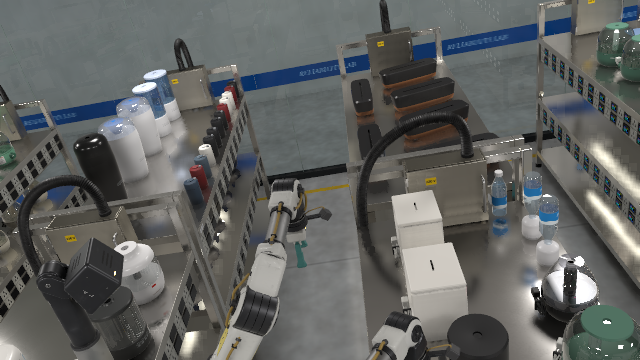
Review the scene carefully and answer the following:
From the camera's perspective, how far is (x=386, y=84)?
346.9cm

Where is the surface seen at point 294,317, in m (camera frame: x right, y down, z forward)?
(-0.159, 0.855, 3.384)

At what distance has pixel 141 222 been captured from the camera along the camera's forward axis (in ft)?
8.573

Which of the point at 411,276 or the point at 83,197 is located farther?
the point at 83,197

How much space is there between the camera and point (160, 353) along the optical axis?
185.7 cm

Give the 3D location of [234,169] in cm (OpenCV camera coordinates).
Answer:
(-61.7, -7.6, 393.0)

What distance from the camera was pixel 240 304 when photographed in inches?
44.00

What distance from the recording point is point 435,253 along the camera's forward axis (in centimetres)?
168.0

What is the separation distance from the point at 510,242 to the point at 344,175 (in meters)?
2.869

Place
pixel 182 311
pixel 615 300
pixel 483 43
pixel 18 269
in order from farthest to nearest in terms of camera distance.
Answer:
pixel 483 43, pixel 18 269, pixel 615 300, pixel 182 311

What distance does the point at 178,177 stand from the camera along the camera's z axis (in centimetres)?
296.0

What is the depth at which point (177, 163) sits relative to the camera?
311.9 centimetres

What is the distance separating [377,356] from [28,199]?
1.681 meters

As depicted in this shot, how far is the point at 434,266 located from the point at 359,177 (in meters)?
0.602

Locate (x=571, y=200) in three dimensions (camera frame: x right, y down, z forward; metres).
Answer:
(1.797, 0.146, 3.889)

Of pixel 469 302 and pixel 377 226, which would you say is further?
pixel 377 226

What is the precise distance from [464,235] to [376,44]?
192.5cm

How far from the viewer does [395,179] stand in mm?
2522

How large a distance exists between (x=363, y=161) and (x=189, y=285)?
886 mm

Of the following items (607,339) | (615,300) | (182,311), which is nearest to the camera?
(607,339)

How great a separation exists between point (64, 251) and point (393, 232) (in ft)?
4.355

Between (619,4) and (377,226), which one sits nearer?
(377,226)

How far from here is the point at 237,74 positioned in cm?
385.1
